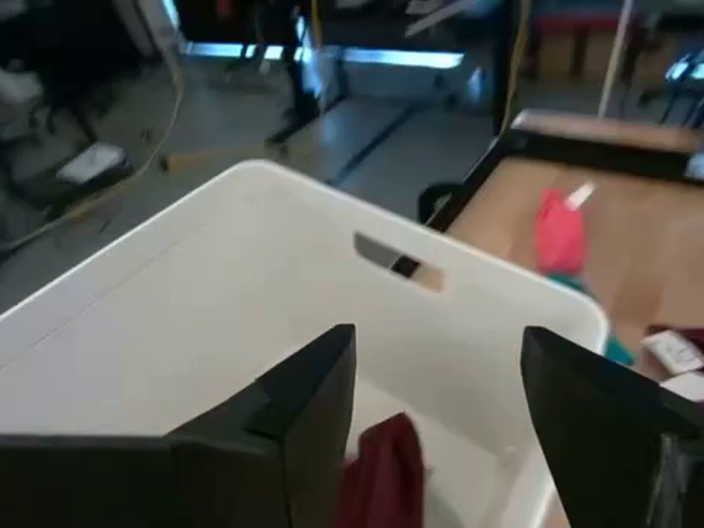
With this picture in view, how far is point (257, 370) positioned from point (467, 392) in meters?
0.219

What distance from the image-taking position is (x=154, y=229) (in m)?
0.358

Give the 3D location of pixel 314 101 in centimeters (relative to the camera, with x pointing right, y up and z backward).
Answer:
(-25.9, 115.1, -341.1)

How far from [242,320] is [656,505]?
42.7cm

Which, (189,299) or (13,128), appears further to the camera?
(13,128)

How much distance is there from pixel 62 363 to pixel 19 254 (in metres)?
2.809

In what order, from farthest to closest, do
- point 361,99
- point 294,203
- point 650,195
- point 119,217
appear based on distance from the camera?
point 361,99
point 119,217
point 650,195
point 294,203

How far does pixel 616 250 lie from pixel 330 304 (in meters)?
0.399

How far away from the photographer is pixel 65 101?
323.5 cm

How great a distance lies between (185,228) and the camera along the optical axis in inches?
14.88

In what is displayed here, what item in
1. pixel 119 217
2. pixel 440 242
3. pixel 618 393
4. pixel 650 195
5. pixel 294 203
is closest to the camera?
pixel 618 393

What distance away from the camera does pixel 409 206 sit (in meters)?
2.417

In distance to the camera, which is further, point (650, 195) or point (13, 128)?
point (13, 128)

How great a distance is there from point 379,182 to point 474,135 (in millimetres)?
696

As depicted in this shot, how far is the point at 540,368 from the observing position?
9.0cm

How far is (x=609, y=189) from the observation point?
692mm

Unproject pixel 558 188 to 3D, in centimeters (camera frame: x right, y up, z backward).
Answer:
(32.2, 11.8, -72.1)

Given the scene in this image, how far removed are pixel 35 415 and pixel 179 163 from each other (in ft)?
9.903

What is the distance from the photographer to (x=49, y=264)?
252.5cm

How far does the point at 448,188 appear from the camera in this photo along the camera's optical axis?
0.740m

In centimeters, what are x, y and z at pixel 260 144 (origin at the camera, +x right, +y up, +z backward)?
(-58.6, 77.2, -312.7)

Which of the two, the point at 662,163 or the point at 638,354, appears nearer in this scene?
the point at 638,354

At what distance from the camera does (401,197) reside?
2504 mm
